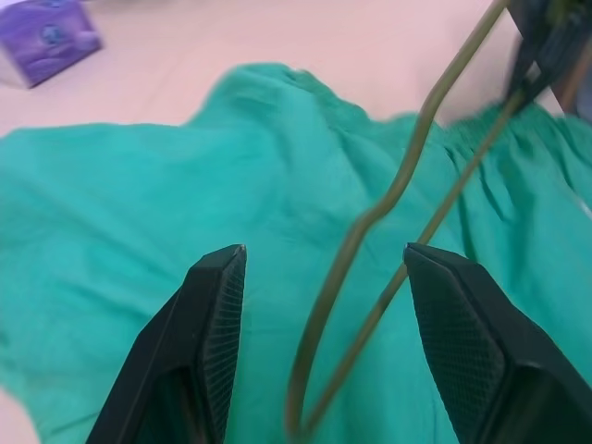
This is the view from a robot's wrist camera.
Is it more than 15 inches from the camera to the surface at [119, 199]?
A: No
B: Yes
A
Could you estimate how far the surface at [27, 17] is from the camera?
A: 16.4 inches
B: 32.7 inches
A
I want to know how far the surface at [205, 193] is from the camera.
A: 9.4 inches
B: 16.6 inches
A
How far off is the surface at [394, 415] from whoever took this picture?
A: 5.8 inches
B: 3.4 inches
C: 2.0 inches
A
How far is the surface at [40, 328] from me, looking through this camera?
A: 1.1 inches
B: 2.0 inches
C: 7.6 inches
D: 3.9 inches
C
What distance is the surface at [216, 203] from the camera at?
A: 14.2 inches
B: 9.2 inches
B
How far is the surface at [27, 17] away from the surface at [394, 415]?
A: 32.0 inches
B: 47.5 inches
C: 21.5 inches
C
